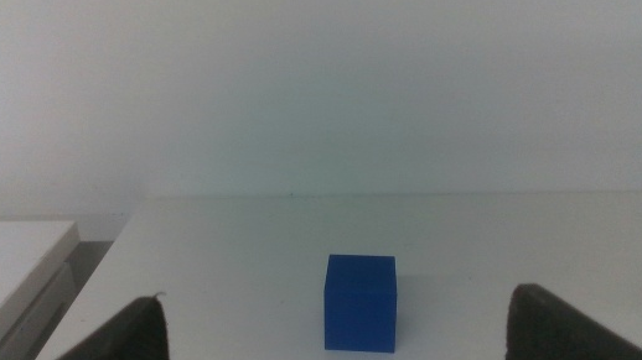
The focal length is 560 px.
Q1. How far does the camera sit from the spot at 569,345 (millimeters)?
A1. That's 91 millimeters.

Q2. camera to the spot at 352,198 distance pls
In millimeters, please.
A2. 639 millimeters or so.

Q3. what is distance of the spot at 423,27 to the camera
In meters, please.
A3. Estimated at 0.573 meters.

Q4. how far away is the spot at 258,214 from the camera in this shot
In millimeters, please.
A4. Estimated at 607 millimeters.

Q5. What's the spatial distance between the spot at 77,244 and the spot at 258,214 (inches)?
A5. 7.6 inches or so.

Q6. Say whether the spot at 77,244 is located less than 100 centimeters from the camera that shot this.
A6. Yes

